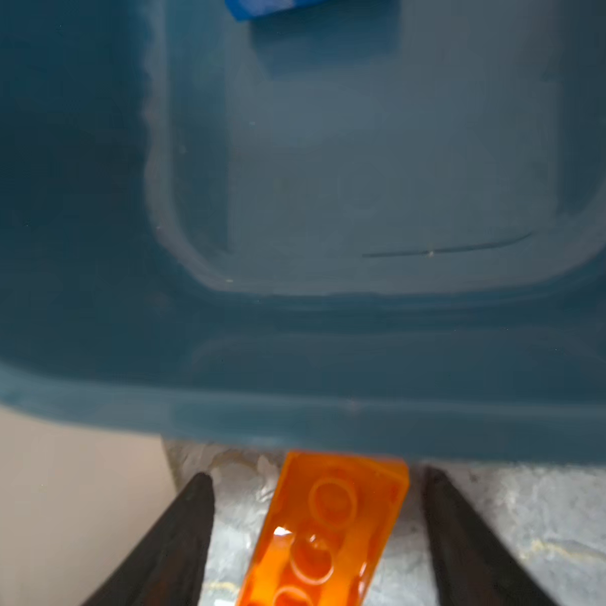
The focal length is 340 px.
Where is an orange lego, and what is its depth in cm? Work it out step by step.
Pixel: (336, 503)
Endpoints: (267, 515), (380, 554)
Apparent size = √((380 - 267)² + (554 - 515)²) = 120 px
Real size ≈ 3.1 cm
Distance = focal length · real size / apparent size = 340 · 3.1 / 120 = 8.8 cm
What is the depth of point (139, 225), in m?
0.102
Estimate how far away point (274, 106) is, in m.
0.101
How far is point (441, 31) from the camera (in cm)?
9.0
